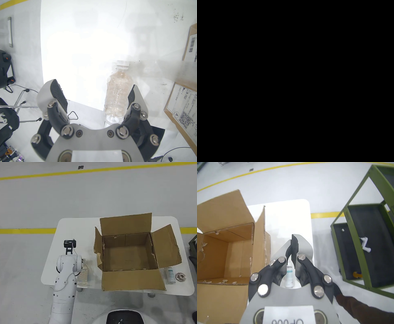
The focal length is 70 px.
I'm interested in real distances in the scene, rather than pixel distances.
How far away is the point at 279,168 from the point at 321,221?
1.626m

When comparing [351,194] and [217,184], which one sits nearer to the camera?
[351,194]

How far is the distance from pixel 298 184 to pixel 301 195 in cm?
30.3

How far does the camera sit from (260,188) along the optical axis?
147.8 centimetres

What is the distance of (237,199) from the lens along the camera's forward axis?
0.255 metres

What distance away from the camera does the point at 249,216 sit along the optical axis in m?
0.297

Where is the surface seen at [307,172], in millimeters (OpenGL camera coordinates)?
(314, 1439, -1455)

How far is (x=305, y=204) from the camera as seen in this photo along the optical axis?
1.593ft

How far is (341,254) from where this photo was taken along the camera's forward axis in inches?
32.36

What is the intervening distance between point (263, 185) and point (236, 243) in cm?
157.4

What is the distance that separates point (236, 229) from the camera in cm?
35.5

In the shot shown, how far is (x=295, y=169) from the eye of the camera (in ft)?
4.994

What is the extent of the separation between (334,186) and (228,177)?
2.677m

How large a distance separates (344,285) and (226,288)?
1.086 metres

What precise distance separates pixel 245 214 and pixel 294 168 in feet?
6.422

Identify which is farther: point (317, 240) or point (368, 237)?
point (317, 240)

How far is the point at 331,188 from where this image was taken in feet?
4.102

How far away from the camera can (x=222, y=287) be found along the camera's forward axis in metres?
0.238

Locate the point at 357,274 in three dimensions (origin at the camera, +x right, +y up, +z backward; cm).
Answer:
(66.3, -34.6, -69.8)

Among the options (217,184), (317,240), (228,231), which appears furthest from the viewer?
(217,184)

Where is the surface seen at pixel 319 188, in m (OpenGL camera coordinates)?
(0.499, 0.946, -1.285)

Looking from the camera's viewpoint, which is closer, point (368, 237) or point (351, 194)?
point (368, 237)

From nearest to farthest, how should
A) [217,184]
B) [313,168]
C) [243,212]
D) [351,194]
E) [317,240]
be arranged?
[243,212] → [317,240] → [351,194] → [313,168] → [217,184]
